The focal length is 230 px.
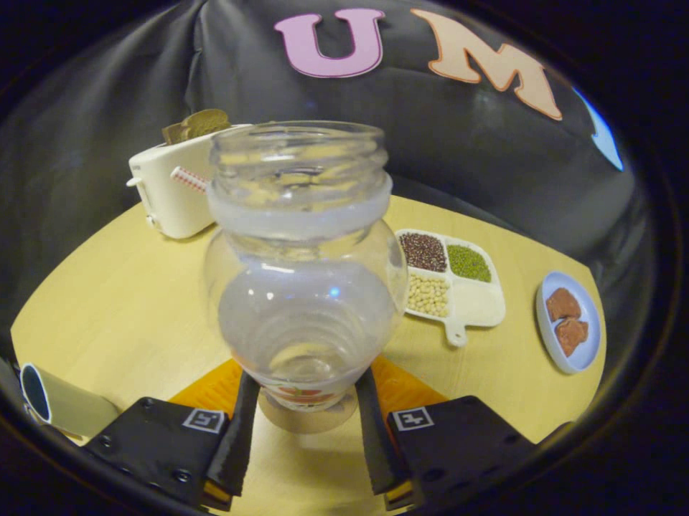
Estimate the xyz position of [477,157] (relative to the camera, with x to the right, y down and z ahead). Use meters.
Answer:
(0.309, -0.259, 0.422)

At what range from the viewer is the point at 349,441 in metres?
0.14

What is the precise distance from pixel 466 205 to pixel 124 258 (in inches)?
29.73

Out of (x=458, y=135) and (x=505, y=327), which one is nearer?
(x=505, y=327)

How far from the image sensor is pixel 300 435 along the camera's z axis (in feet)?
0.46

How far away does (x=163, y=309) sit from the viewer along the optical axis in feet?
0.73

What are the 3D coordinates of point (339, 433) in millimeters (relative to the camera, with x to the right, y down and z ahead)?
(3, 170, 146)

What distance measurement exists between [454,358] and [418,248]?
167mm

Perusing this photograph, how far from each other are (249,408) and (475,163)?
0.59 m

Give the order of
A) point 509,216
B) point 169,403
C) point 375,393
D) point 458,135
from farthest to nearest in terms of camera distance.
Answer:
point 509,216, point 458,135, point 375,393, point 169,403

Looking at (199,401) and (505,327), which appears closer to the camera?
(199,401)

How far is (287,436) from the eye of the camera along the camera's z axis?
139mm

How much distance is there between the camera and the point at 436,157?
1.553 feet

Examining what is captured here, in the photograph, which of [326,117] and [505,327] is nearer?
[505,327]

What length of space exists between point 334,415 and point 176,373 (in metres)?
0.17

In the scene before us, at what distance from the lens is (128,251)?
0.985 ft

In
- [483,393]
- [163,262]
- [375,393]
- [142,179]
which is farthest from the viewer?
[163,262]

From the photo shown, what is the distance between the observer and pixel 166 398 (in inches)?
5.50

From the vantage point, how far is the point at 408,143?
0.48m

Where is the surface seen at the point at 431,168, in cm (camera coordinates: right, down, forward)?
(21.4, -24.5, 49.8)

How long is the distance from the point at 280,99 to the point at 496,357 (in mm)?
762

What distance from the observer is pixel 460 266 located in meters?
0.29

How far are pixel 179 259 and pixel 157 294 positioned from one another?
78 millimetres
